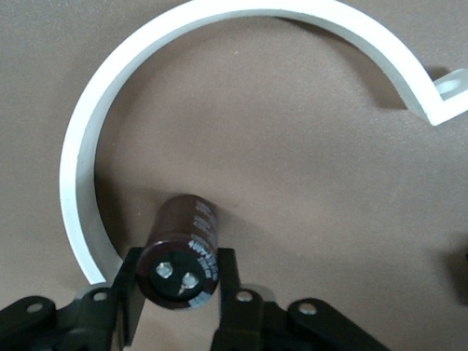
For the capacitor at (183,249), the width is 1.1 inches.
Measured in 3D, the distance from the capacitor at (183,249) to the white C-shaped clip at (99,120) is 2.5 inches.
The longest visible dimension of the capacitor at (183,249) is 1.9 inches.
